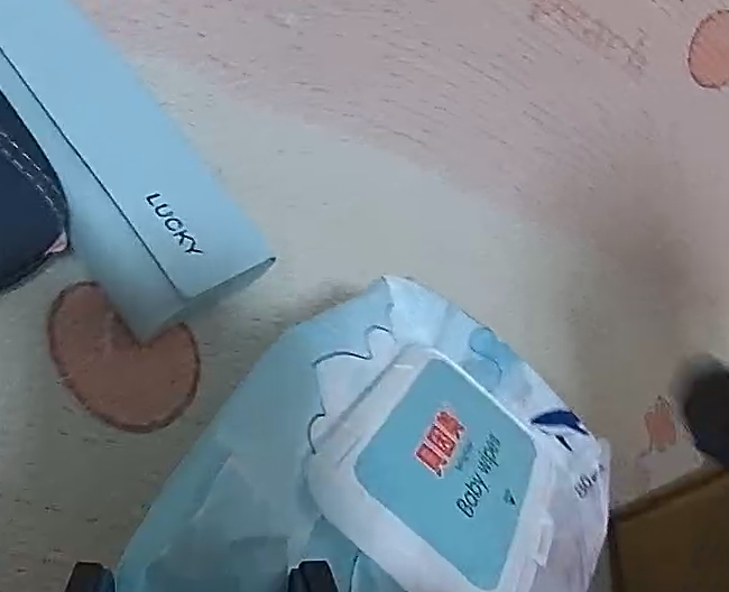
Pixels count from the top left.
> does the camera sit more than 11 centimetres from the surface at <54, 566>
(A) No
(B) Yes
B
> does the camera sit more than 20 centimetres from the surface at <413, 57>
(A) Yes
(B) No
A
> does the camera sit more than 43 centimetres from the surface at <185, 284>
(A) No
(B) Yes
A
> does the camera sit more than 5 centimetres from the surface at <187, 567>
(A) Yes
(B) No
A
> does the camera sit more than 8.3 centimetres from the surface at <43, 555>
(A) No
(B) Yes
B
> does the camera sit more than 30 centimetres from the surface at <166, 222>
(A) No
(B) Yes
A
